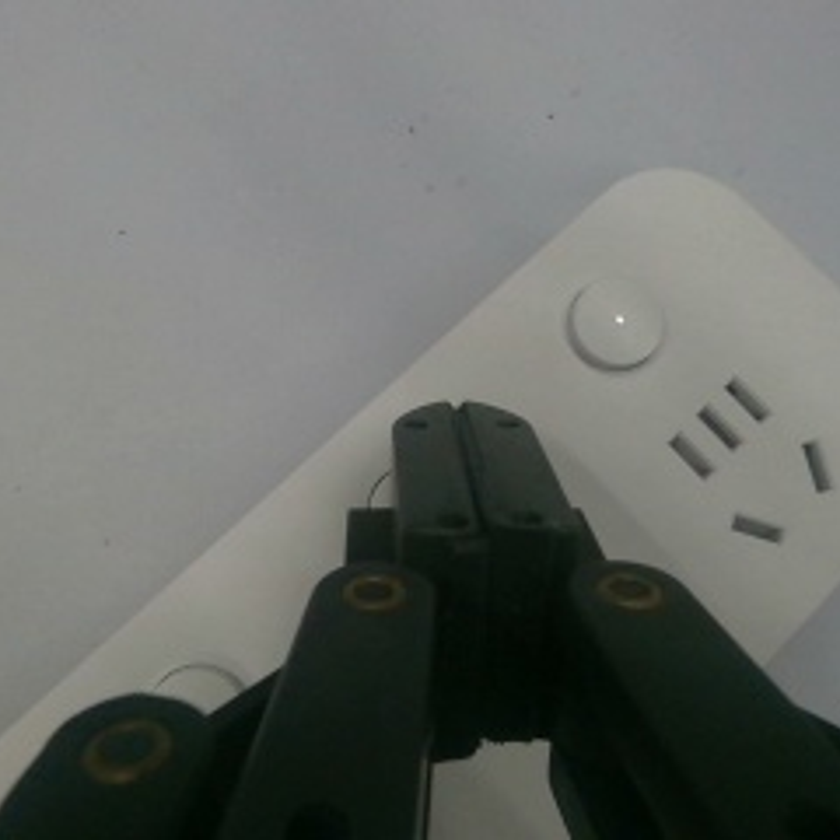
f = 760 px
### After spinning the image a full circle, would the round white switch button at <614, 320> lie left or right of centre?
right

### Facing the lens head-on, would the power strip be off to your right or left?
left

